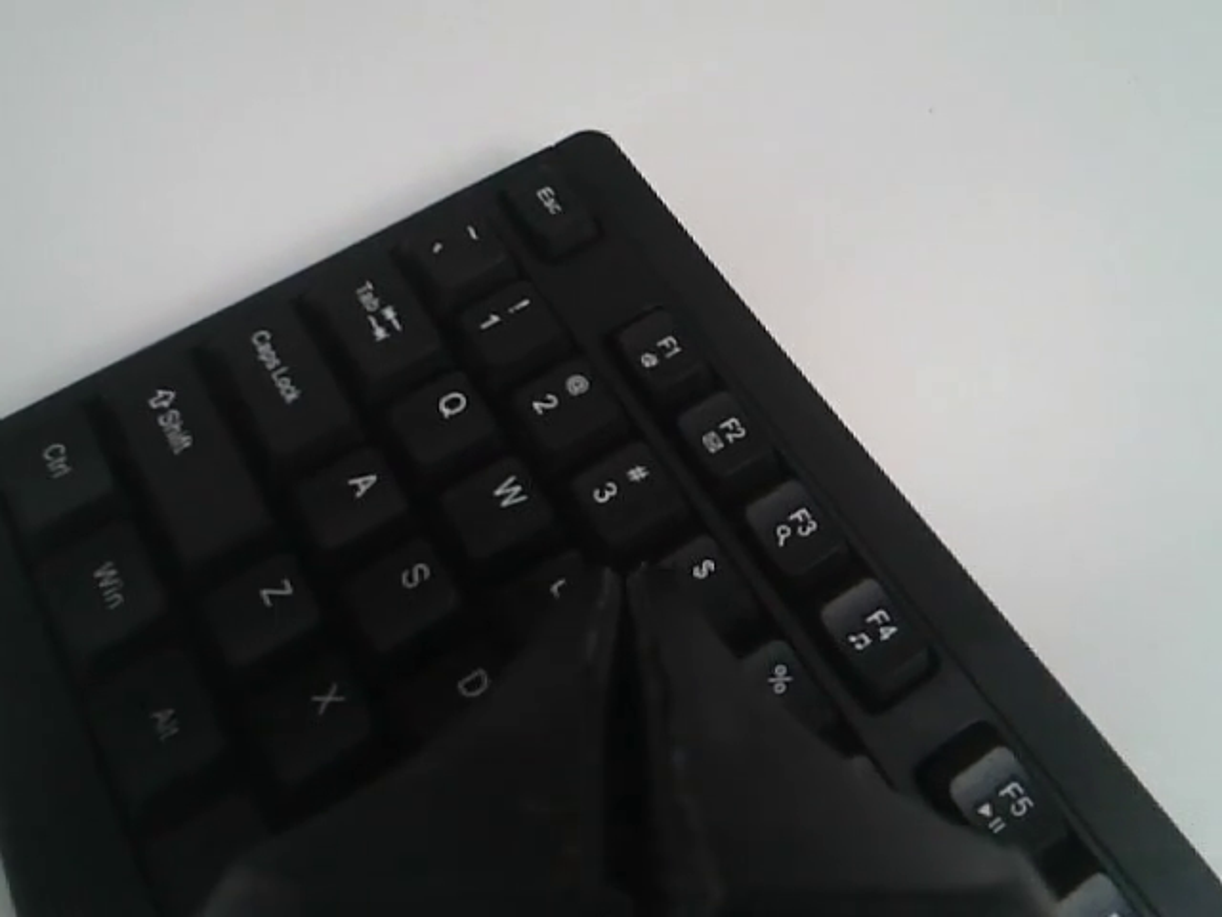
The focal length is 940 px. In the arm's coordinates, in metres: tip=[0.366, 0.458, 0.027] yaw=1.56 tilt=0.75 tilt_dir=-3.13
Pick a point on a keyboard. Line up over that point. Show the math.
Keyboard: pixel (291, 533)
Spot straight below the gripper: (616, 713)
Gap right in the picture ≈ -0.052 m
Gap up in the picture ≈ 0.024 m
Picture right, in the arm's axes = (cos(yaw), sin(yaw)) = (cos(1.56), sin(1.56)) = (0.011, 1.000)
Picture up, in the arm's axes = (-sin(yaw), cos(yaw)) = (-1.000, 0.011)
Move = gap right × picture right + gap up × picture up = -0.052 × (0.011, 1.000) + 0.024 × (-1.000, 0.011) = (-0.025, -0.052) m
Goal = tip + move = (0.366, 0.458) + (-0.025, -0.052) = (0.341, 0.406) m
Distance to move = √((-0.025)² + (-0.052)²) = 0.058 m
Lined up before the move (within 0.02 m)? 0.058 ≥ 0.02, so no
